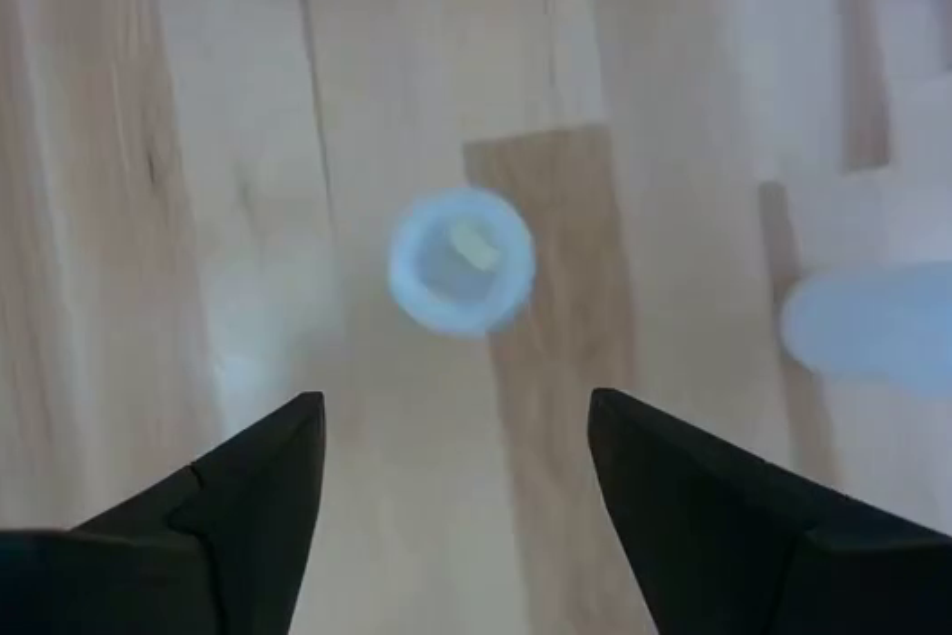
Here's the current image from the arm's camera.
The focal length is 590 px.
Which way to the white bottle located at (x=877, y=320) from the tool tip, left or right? right
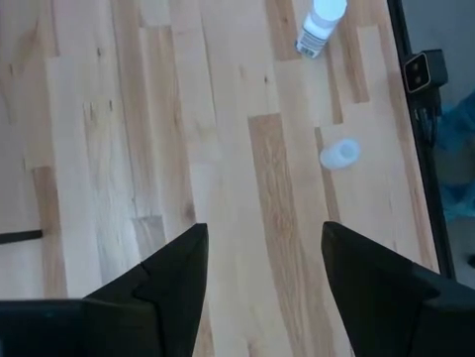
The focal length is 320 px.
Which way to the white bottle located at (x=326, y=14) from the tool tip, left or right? right
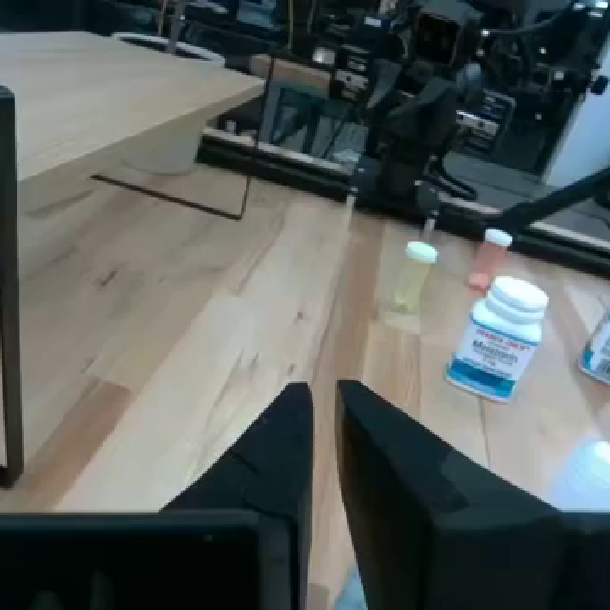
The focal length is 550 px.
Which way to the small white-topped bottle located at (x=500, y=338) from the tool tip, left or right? right
